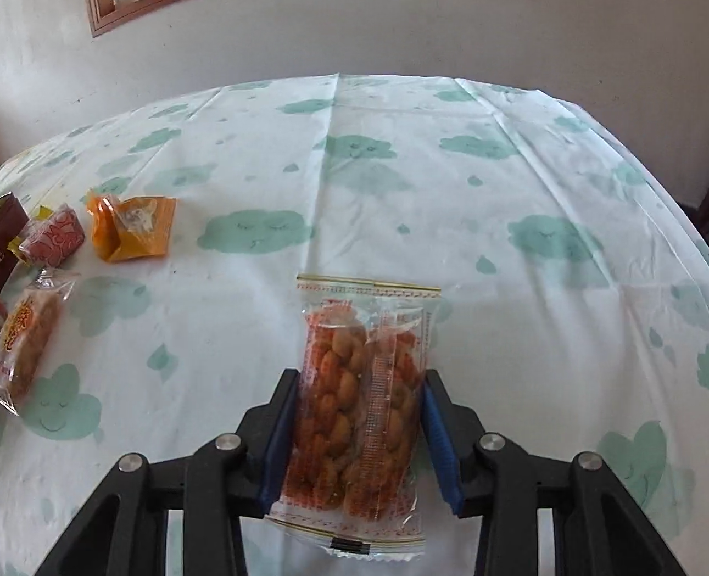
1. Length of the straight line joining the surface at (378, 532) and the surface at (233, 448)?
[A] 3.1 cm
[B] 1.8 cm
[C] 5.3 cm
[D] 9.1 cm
[C]
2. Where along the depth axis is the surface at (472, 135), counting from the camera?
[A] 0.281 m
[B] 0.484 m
[A]
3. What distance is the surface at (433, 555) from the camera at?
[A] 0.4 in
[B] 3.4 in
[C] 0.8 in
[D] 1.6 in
[B]
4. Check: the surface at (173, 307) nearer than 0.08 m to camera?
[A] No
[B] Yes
[A]
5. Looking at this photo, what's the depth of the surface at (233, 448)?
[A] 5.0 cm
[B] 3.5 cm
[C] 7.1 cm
[C]
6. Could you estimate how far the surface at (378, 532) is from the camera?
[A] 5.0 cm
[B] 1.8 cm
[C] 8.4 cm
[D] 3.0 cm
[C]
